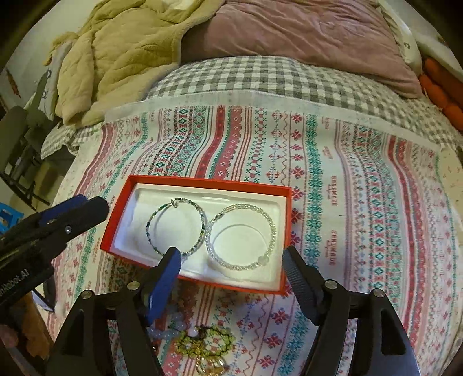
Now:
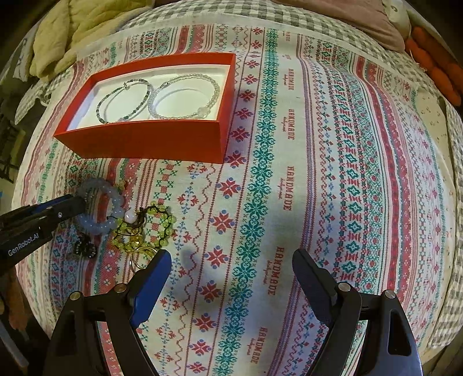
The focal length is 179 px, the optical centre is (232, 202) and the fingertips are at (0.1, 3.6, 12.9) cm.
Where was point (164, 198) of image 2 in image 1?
[224, 320]
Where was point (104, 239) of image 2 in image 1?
[165, 343]
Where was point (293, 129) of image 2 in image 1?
[334, 254]
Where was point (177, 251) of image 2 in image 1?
[235, 358]
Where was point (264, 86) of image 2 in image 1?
[310, 202]
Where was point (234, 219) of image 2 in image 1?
[282, 338]
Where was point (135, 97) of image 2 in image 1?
[186, 221]
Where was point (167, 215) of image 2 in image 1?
[228, 335]
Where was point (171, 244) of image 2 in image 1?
[230, 354]
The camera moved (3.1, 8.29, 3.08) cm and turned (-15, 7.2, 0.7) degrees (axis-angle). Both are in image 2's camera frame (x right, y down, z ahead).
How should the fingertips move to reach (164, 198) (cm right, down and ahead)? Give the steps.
Same point in image 1: (224, 320)
Lens distortion: too large to triangulate
Depth by eye: about 14.8 cm
Right of the camera: about -5.9 cm
Down from the camera: about -0.4 cm
Offset = (right, down, depth) - fingertips = (-5.9, -0.4, 14.8) - (0.1, 3.6, 12.9) = (-6.0, -4.0, 1.9) cm
If I closed now, would that point be between the fingertips? no
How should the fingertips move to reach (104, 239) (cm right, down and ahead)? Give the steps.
Same point in image 1: (165, 343)
Lens distortion: too large to triangulate
Depth by eye: about 13.9 cm
Right of the camera: about -12.5 cm
Down from the camera: about 3.6 cm
Offset = (right, down, depth) - fingertips = (-12.5, 3.6, 13.9) - (0.1, 3.6, 12.9) = (-12.6, 0.0, 1.0) cm
If I closed now, would that point be between the fingertips? no
